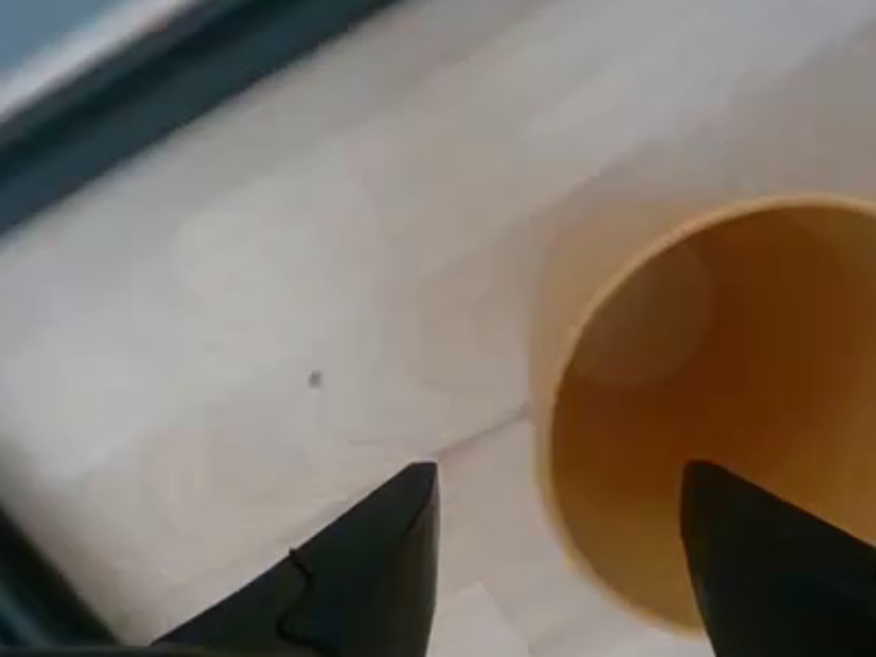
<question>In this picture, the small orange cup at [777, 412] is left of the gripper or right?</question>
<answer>right</answer>
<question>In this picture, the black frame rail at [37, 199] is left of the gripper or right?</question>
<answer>left</answer>
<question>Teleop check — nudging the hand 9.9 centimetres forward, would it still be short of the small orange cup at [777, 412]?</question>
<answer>no</answer>
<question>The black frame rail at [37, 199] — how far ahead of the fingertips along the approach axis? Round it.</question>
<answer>9 centimetres</answer>
